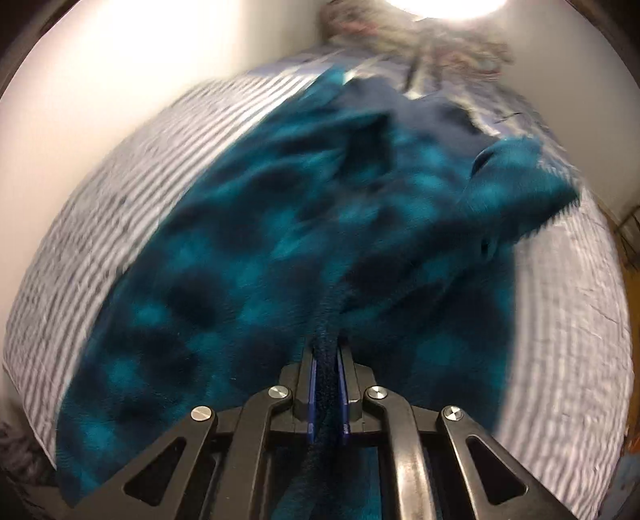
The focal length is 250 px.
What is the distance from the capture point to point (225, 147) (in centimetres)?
27.7

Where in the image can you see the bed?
(97, 224)

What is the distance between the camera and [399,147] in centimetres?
23.5

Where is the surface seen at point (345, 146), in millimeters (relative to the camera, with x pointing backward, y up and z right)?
(-220, 108, 24)

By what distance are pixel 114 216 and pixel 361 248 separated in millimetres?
290

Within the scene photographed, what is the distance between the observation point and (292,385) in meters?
0.08

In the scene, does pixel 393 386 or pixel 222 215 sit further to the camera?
pixel 222 215

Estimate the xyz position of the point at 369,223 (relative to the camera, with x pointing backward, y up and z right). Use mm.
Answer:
(-174, 26, 35)

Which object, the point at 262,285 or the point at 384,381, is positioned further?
the point at 262,285

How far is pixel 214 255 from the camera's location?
156 mm

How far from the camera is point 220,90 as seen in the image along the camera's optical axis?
410 mm

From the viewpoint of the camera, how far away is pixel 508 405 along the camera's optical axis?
0.362 feet

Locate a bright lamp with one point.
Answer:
[445,4]

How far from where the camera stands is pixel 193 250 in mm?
156

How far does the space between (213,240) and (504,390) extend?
227mm

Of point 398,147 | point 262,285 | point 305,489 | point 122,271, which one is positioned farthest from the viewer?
point 398,147

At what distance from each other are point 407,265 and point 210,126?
34.4 cm

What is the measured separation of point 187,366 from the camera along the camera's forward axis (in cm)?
11.8

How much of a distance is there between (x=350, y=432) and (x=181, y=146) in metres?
0.38
